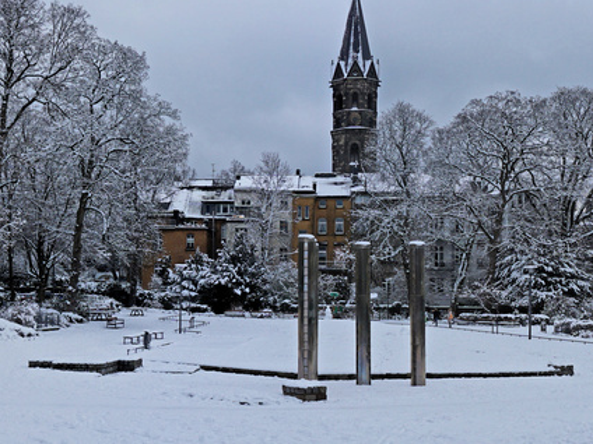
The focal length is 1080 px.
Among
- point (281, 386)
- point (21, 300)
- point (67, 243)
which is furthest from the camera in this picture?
point (67, 243)

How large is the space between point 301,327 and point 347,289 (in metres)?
50.8

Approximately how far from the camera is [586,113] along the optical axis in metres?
56.0

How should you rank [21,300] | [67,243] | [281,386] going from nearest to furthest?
[281,386] < [21,300] < [67,243]

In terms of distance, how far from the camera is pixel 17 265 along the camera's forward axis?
64320mm

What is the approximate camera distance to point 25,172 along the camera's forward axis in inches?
1704

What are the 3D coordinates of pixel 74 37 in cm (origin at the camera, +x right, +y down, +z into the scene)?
(-888, -739, 4239)

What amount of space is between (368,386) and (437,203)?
3494 centimetres

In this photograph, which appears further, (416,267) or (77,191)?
(77,191)

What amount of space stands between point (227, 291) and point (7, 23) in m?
25.0

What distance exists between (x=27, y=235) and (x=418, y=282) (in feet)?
91.5

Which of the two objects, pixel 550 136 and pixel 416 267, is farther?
pixel 550 136

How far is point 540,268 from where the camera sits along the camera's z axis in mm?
52370

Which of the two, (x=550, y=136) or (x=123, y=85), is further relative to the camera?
(x=550, y=136)

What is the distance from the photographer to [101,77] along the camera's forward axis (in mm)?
45322

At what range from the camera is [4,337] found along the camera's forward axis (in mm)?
34130

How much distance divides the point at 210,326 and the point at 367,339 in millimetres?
26293

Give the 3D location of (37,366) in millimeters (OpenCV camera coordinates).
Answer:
(-5911, 3284, 24227)

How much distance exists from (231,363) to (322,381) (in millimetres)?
3943

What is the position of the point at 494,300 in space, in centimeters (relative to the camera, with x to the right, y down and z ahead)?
(975, 391, 5415)

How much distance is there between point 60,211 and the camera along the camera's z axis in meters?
47.0

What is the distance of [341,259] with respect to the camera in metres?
70.6

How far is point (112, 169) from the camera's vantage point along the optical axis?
1847 inches
